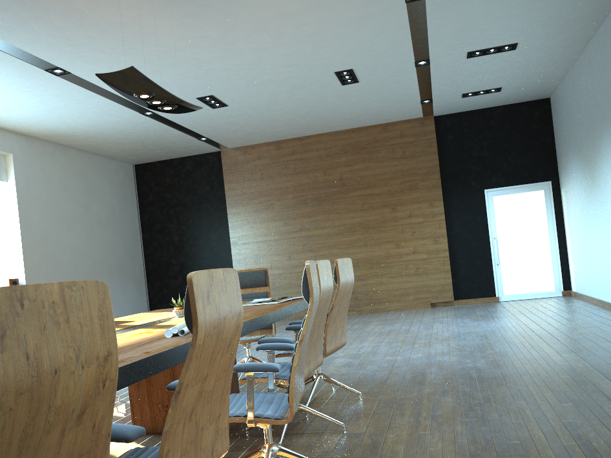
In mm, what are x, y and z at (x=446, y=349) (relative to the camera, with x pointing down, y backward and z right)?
(1337, -6308, 1571)

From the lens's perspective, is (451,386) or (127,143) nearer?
(451,386)

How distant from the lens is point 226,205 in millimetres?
12249

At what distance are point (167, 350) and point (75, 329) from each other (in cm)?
136

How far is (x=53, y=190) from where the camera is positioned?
10.0m

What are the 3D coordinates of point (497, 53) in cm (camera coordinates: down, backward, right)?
(-241, -804, 265)

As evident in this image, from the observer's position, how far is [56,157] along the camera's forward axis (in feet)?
33.6

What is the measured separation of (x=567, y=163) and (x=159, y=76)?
22.7ft

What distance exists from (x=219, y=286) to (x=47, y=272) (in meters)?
8.60

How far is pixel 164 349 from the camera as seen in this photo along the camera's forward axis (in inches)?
99.2

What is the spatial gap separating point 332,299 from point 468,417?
25.9ft

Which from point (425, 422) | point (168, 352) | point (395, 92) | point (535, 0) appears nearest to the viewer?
point (168, 352)

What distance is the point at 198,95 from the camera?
8415mm

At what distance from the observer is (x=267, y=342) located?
11.2 feet

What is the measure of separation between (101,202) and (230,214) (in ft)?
8.50

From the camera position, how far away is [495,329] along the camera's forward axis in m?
7.42

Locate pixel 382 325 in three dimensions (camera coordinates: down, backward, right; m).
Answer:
(1.55, -9.07, 1.22)

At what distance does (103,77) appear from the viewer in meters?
4.13

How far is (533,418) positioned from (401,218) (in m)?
7.92

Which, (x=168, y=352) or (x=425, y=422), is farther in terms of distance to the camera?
(x=425, y=422)

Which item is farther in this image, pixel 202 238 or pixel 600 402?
pixel 202 238

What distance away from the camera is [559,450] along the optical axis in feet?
9.58

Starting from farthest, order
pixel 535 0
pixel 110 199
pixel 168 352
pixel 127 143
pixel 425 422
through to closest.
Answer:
pixel 110 199 > pixel 127 143 > pixel 535 0 > pixel 425 422 > pixel 168 352
